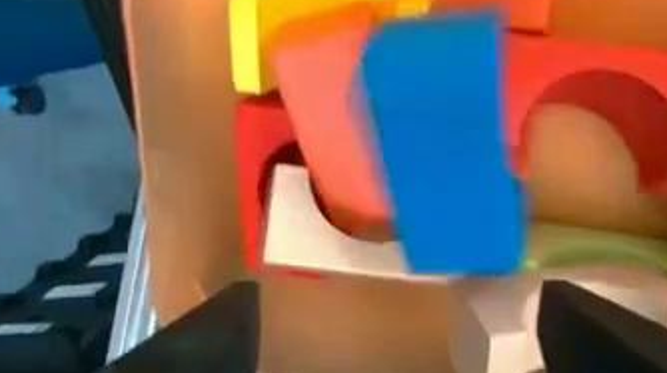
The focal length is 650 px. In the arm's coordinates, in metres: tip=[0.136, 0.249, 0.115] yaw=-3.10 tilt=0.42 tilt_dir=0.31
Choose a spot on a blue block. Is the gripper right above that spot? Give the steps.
Blue block: pixel (442, 142)
Where the gripper would land: (487, 173)
Gap right in the image: about -0.011 m
Gap up in the image: about 0.006 m
Image right, in the arm's axes = (cos(yaw), sin(yaw)) = (cos(-3.10), sin(-3.10)) = (-0.999, -0.042)
Image up, in the arm's axes = (-sin(yaw), cos(yaw)) = (0.042, -0.999)
Move = gap right * image right + gap up * image up = -0.011 * (-0.999, -0.042) + 0.006 * (0.042, -0.999) = (0.011, -0.006) m
Target = tip + move = (0.136, 0.249) + (0.011, -0.006) = (0.147, 0.243) m
Distance to move = sqrt(0.011^2 + (-0.006)^2) = 0.013 m
Lined up (within 0.02 m)? 0.013 < 0.02, so yes
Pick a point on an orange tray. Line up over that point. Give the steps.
Orange tray: pixel (162, 202)
Where the gripper would land: (487, 173)
Gap right in the image: about -0.093 m
Gap up in the image: about -0.024 m
Image right, in the arm's axes = (cos(yaw), sin(yaw)) = (cos(-3.10), sin(-3.10)) = (-0.999, -0.042)
Image up, in the arm's axes = (-sin(yaw), cos(yaw)) = (0.042, -0.999)
Move = gap right * image right + gap up * image up = -0.093 * (-0.999, -0.042) + (-0.024) * (0.042, -0.999) = (0.092, 0.028) m
Target = tip + move = (0.136, 0.249) + (0.092, 0.028) = (0.228, 0.277) m
Distance to move = sqrt(0.092^2 + 0.028^2) = 0.096 m
Lined up to begin with (within 0.02 m)? 0.096 >= 0.02, so no
